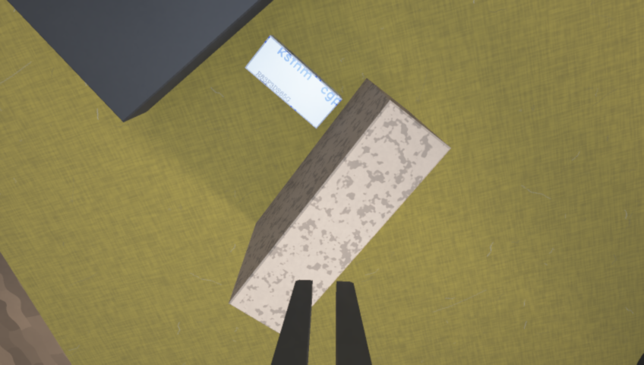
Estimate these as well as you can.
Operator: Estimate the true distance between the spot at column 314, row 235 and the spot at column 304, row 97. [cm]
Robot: 9.0 centimetres
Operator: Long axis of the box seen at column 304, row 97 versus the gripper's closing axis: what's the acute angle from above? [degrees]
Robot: 40°
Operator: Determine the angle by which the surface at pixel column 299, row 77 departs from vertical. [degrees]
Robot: 90°
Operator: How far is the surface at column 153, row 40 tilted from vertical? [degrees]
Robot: 90°
